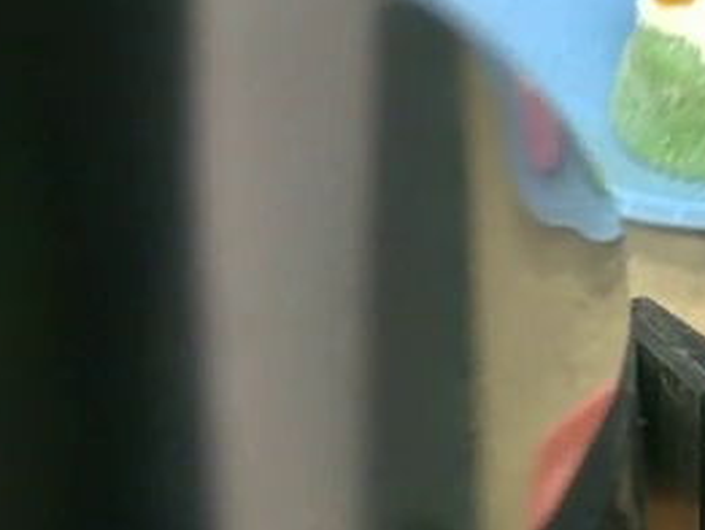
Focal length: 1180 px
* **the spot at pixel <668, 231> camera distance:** 30.2cm
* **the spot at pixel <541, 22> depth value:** 34.5cm
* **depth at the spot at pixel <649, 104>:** 29.8cm
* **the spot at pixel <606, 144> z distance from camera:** 31.7cm
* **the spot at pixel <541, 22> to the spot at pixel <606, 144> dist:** 5.0cm
